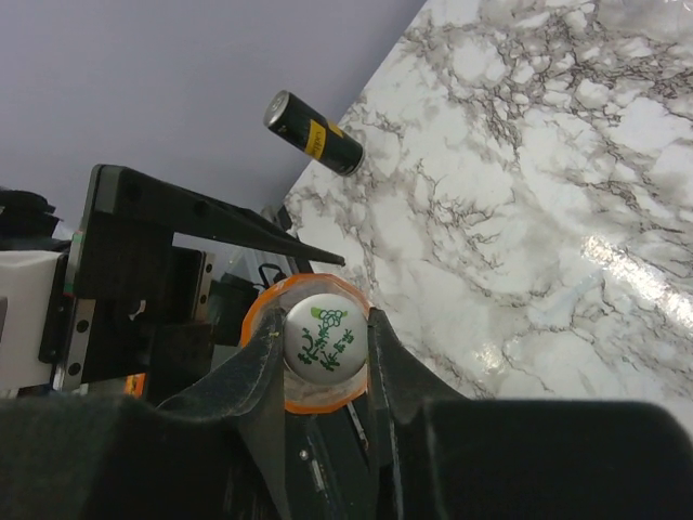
point (x=128, y=51) camera depth: 598 millimetres
point (x=400, y=263) rearward offset from point (x=672, y=148): 176 millimetres
point (x=188, y=61) camera depth: 631 millimetres
depth at point (x=324, y=450): 480 millimetres
